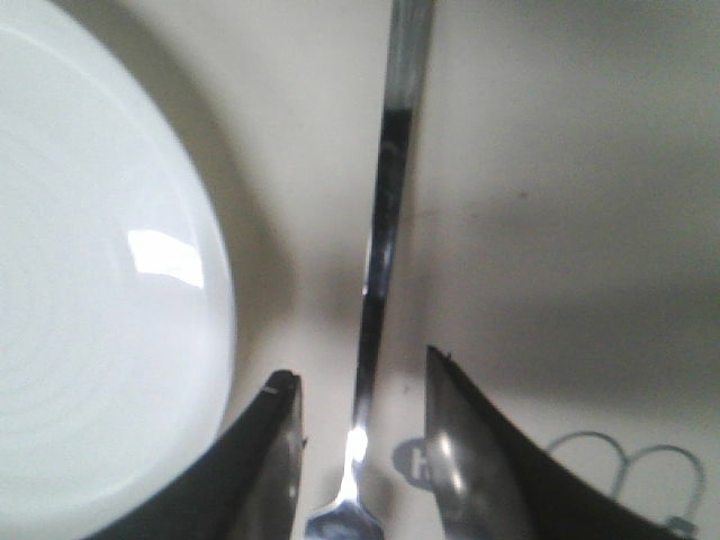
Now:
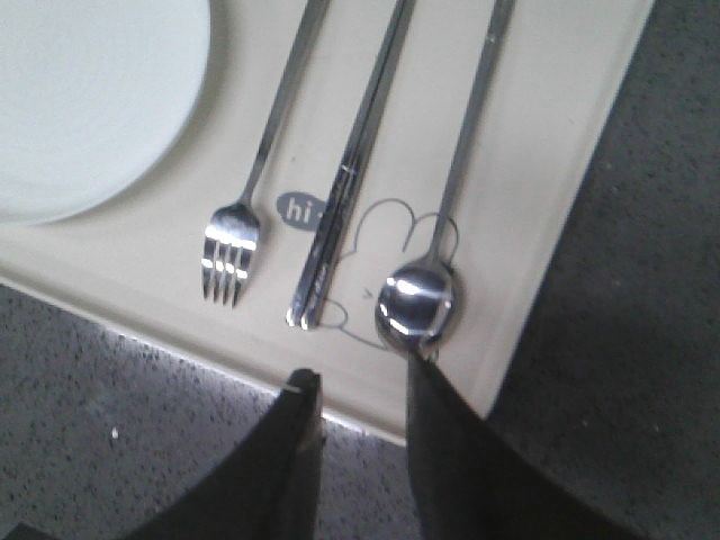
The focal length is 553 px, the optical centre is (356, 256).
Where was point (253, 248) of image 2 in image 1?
out of view
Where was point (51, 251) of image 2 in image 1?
out of view
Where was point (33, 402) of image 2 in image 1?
out of view
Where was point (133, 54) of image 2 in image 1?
[105, 270]
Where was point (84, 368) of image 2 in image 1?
out of view
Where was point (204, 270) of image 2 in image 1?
out of view
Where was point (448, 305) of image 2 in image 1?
out of view
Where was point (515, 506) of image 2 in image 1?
on the gripper
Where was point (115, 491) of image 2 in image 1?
out of view
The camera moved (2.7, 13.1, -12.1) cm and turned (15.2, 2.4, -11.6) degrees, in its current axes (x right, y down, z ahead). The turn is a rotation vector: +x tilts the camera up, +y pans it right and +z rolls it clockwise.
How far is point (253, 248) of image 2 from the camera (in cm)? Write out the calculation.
Same point in image 1: out of view, so can't triangulate
Estimated depth: about 25.9 cm
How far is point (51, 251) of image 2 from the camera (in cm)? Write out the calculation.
Same point in image 1: out of view, so can't triangulate
Estimated depth: about 27.8 cm
